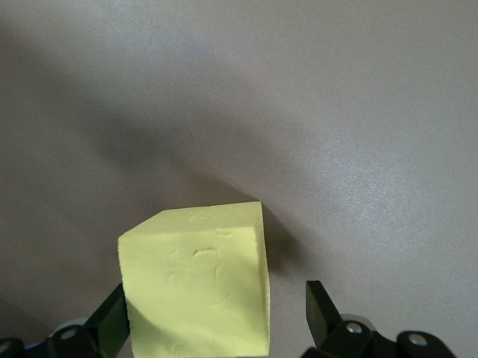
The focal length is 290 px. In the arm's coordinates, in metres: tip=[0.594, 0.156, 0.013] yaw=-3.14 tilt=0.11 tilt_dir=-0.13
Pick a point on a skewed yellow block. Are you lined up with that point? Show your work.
Skewed yellow block: pixel (193, 262)
Going straight down, the gripper lands at: (221, 285)
Error right in the picture ≈ -0.005 m
Error up in the picture ≈ 0.029 m
Picture right, in the arm's axes = (cos(yaw), sin(yaw)) = (cos(-3.14), sin(-3.14)) = (-1.000, -0.002)
Picture up, in the arm's axes = (-sin(yaw), cos(yaw)) = (0.002, -1.000)
Move = error right * picture right + error up * picture up = -0.005 * (-1.000, -0.002) + 0.029 * (0.002, -1.000) = (0.005, -0.029) m
Target = tip + move = (0.594, 0.156) + (0.005, -0.029) = (0.599, 0.127) m
Distance to move = sqrt(0.005^2 + (-0.029)^2) = 0.029 m
Lined up (within 0.02 m)? 0.029 >= 0.02, so no
